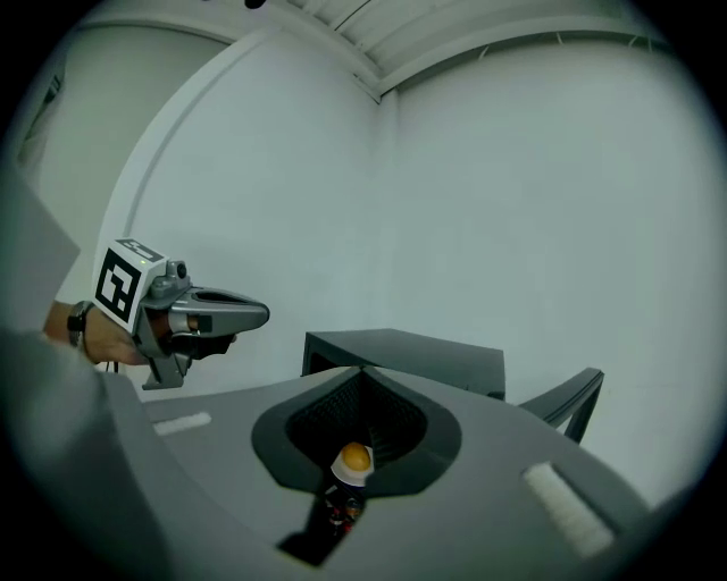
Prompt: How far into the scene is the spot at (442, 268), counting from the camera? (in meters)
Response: Approximately 0.604 meters.

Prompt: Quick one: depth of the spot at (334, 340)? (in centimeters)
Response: Approximately 33.8 centimeters.

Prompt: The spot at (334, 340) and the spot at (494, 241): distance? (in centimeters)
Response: Approximately 57.5 centimeters.

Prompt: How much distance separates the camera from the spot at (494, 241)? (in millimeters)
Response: Approximately 479 millimeters.

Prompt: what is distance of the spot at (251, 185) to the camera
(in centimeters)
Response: Approximately 47.5 centimeters.

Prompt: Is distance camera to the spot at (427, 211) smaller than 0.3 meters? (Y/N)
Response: N.

